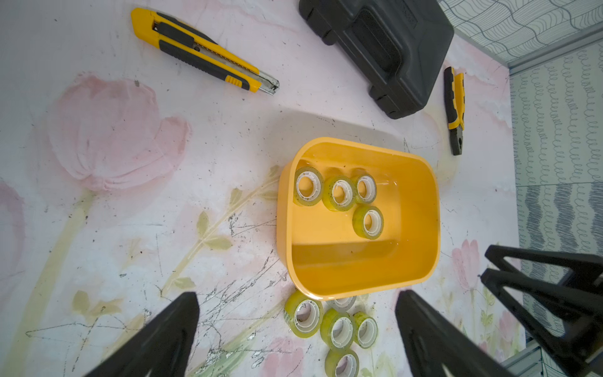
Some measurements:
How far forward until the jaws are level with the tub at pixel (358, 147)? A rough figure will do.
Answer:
7 inches
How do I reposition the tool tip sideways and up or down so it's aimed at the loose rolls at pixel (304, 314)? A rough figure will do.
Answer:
right: 0 inches; down: 7 inches
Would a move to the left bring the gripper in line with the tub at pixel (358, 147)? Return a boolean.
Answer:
false
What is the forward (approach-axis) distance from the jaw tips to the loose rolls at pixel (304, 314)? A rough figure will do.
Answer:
4 inches
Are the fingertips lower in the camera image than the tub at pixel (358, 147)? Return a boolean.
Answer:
true
